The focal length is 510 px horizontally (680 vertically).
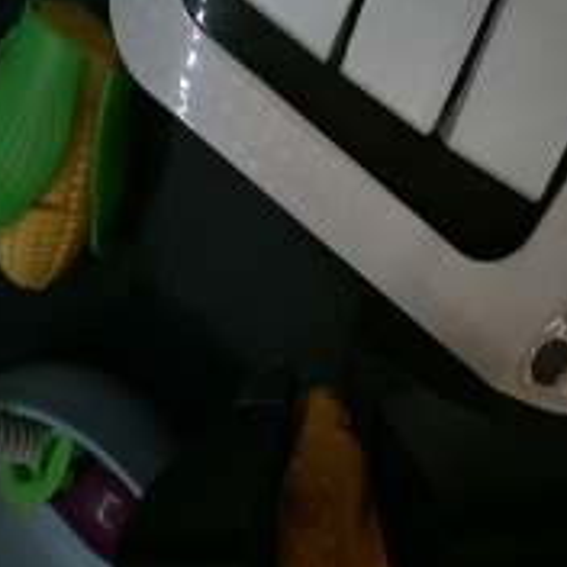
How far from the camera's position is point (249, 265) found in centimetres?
19.1

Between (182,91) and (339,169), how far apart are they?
0.049 meters

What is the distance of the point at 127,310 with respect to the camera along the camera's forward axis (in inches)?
8.20

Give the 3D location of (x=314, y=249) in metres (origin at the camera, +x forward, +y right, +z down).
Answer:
(0.182, 0.011, -0.009)

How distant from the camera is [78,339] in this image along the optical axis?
21.7 centimetres

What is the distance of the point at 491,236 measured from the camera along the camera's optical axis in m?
0.159

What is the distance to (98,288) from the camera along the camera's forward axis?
209mm

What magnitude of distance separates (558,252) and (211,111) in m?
0.104

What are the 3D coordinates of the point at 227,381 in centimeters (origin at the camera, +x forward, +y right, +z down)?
(20.5, -2.3, 3.0)

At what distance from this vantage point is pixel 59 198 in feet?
0.539

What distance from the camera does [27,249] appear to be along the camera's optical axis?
17.1 centimetres

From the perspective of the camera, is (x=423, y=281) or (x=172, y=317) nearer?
(x=423, y=281)

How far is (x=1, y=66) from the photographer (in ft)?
0.510

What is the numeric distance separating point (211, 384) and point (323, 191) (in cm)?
8.8

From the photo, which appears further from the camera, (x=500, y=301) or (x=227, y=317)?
(x=227, y=317)

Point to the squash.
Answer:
[326, 552]

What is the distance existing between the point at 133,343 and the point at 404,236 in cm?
12.0
